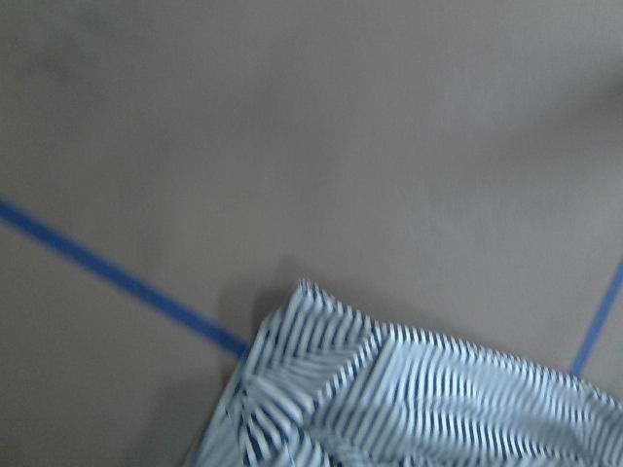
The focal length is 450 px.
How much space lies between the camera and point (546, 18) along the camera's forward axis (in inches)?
13.10

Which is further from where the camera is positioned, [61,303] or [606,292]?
[606,292]

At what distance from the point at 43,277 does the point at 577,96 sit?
371 millimetres

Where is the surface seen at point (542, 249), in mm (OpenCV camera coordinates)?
(159, 9, 312)

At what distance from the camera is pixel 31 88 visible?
0.792ft

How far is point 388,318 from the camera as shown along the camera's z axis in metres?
0.278

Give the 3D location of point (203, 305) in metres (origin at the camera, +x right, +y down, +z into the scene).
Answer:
(-0.060, 0.038, 0.253)

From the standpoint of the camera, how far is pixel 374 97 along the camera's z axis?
291 millimetres

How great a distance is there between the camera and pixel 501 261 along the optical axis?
30.3 cm

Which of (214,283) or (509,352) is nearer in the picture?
(214,283)

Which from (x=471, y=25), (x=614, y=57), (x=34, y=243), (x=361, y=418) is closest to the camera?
(x=34, y=243)

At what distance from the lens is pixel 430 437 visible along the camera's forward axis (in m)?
0.272

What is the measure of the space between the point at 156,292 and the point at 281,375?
3.30 inches

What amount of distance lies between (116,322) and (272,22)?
199mm

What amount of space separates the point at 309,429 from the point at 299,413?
15mm

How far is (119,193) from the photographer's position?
24.7 centimetres

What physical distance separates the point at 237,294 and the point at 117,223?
7.6cm

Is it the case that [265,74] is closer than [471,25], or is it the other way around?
[265,74]

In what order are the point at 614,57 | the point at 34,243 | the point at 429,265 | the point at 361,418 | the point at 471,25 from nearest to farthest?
the point at 34,243 → the point at 361,418 → the point at 429,265 → the point at 471,25 → the point at 614,57

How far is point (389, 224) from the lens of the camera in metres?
0.285

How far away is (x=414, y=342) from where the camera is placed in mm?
273

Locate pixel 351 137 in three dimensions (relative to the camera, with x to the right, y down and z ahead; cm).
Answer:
(2.5, -6.2, 28.5)

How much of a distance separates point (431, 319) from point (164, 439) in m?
0.170
